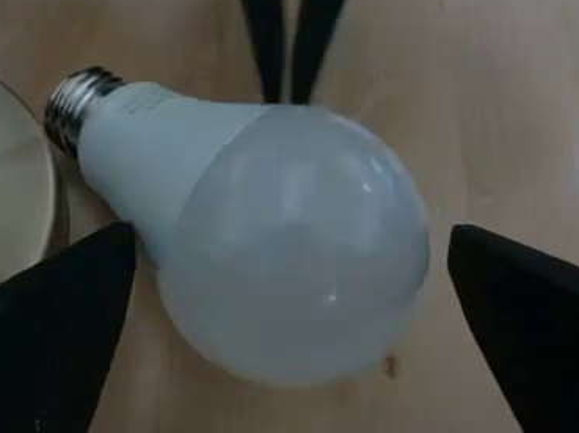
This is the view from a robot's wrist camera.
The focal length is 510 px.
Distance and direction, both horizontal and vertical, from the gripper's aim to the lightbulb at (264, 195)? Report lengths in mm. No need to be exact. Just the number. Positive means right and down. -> [-5, -13]
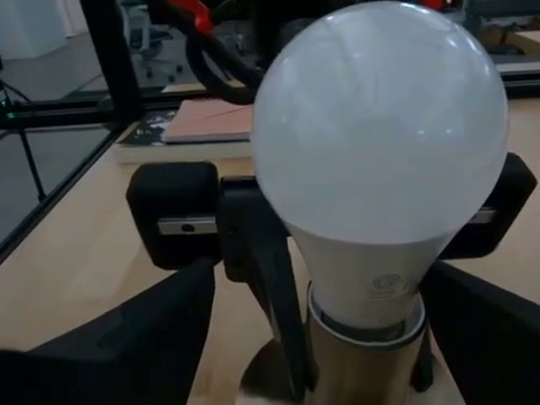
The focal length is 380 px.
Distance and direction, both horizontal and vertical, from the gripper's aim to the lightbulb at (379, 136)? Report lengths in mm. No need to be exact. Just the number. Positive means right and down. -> [7, -44]
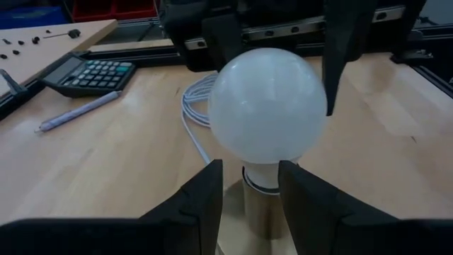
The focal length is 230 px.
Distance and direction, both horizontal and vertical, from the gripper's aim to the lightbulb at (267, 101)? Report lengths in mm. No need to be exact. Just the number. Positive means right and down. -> [6, -33]
